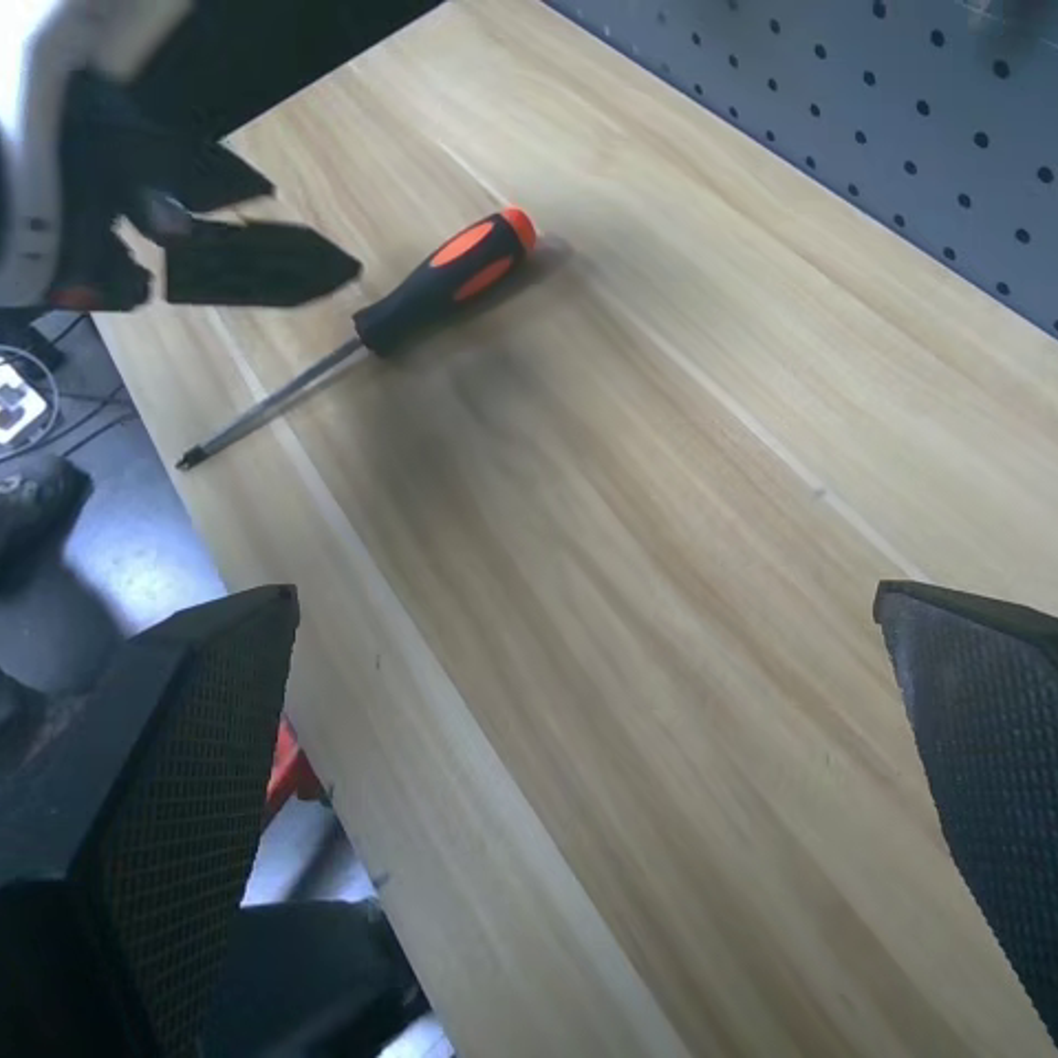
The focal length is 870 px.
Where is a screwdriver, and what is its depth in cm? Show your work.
Location: (492, 247)
Opposite edges: (176, 465), (531, 223)
Size in the image = √((531 − 176)² + (465 − 223)²) = 430 px
True size ≈ 19.0 cm
Depth = focal length × true size / size in the image = 870 × 19.0 / 430 = 38.4 cm
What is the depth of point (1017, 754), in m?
0.077
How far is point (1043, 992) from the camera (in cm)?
7.3
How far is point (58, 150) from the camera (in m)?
0.254
